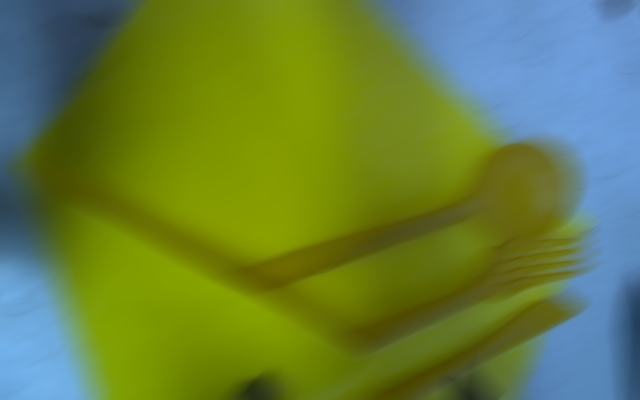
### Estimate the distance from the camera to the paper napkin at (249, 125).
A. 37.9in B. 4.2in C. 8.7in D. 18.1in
B.

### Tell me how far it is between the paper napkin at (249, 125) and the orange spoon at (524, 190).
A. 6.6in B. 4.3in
B.

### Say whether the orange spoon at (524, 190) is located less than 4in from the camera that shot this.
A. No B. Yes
A.

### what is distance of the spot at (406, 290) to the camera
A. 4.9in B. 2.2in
A.

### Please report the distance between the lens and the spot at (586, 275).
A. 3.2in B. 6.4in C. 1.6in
B.

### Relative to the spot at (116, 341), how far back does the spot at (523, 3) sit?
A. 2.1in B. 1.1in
A.

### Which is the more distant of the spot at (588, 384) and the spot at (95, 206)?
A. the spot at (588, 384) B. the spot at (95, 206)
A.

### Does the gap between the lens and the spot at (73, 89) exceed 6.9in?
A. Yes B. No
B.

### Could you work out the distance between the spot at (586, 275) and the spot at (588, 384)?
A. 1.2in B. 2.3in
B.

